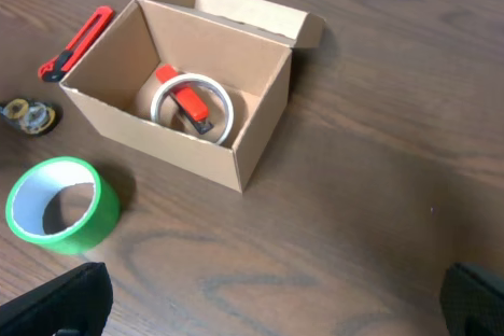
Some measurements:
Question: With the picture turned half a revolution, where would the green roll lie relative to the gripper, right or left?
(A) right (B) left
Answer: (A)

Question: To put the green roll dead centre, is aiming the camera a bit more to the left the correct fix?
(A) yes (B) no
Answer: (A)

